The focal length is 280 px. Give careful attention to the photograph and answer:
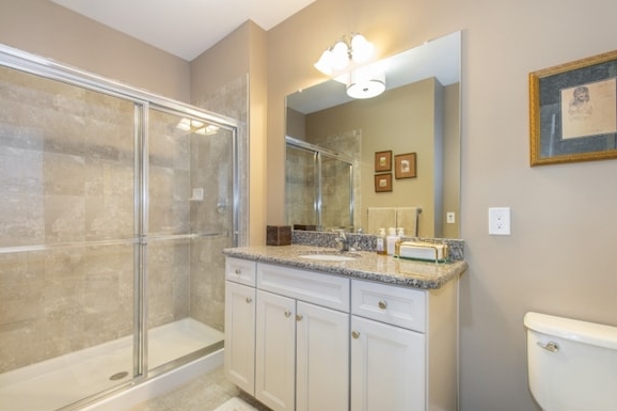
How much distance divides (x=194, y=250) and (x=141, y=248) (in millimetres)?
878

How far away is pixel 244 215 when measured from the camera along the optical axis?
2.22m

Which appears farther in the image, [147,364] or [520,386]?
[147,364]

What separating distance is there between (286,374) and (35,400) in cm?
154

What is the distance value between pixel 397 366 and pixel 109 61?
9.55 ft

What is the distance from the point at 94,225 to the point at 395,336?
236 centimetres

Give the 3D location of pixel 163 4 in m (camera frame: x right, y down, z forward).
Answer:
(-1.05, -1.46, 2.00)

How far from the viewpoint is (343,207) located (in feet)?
6.27

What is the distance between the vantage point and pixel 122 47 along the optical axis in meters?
2.31

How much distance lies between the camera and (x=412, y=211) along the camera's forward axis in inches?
62.4

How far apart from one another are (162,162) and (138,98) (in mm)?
863

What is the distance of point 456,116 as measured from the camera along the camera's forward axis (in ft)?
4.75

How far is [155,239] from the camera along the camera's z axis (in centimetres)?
217

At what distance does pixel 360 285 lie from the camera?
117cm

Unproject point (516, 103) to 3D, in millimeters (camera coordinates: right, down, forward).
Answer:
(935, -461, 1285)

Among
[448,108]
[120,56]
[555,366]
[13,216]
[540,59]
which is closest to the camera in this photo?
[555,366]

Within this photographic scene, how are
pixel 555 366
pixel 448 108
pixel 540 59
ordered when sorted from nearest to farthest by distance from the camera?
pixel 555 366, pixel 540 59, pixel 448 108

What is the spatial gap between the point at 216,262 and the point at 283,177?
3.37ft

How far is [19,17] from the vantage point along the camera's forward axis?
180 cm

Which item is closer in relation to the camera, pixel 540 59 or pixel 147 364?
pixel 540 59

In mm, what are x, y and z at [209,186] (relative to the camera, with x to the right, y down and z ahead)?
(-924, -178, 2563)

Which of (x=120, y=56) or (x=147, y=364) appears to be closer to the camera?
(x=147, y=364)

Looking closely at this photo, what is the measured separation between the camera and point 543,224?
1.22 m
